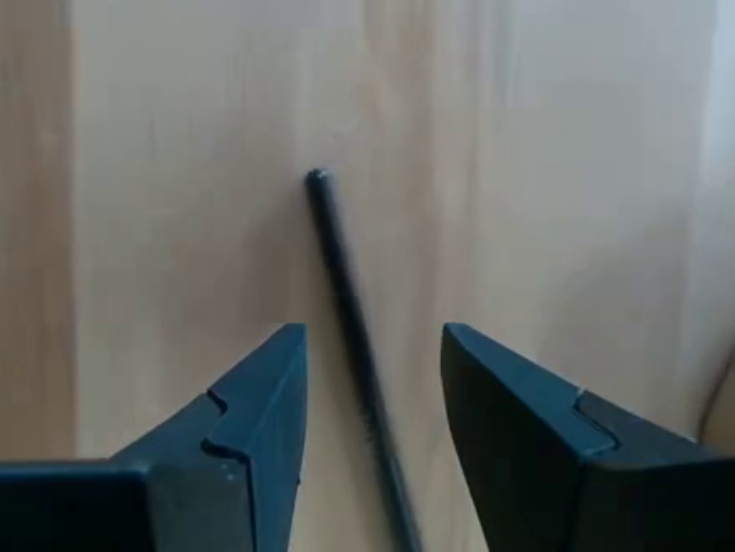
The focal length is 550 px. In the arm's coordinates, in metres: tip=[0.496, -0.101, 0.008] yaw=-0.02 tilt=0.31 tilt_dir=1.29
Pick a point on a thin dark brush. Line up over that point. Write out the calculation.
Thin dark brush: pixel (347, 307)
Going straight down, the gripper lands at: (381, 340)
Gap right in the picture ≈ -0.007 m
Gap up in the picture ≈ 0.008 m
Picture right, in the arm's axes = (cos(yaw), sin(yaw)) = (cos(-0.02), sin(-0.02)) = (1.000, -0.020)
Picture up, in the arm's axes = (-sin(yaw), cos(yaw)) = (0.020, 1.000)
Move = gap right * picture right + gap up * picture up = -0.007 * (1.000, -0.020) + 0.008 * (0.020, 1.000) = (-0.007, 0.008) m
Target = tip + move = (0.496, -0.101) + (-0.007, 0.008) = (0.489, -0.093) m
Distance to move = sqrt((-0.007)^2 + 0.008^2) = 0.011 m
Lined up before the move (within 0.02 m)? 0.011 < 0.02, so yes
